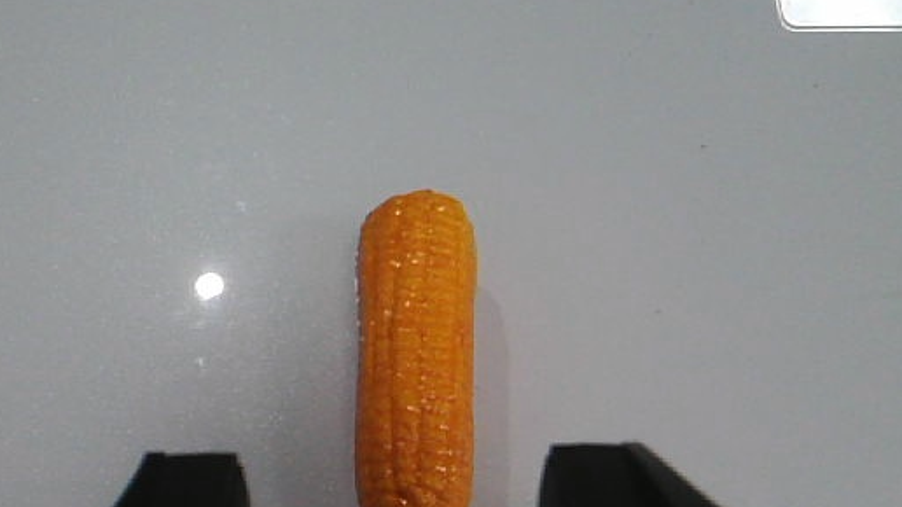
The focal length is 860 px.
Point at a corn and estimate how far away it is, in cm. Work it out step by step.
Position in the image: (416, 263)
Edge pixels: (358, 385), (472, 387)
Size in pixels = sqrt((472 - 358)**2 + (387 - 385)**2) = 114 px
Real size ~ 3.7 cm
Distance from the camera = focal length * real size / size in pixels = 860 * 3.7 / 114 = 27.9 cm
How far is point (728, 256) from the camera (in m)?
0.344
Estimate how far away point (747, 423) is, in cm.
30.9
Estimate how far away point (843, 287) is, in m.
0.335
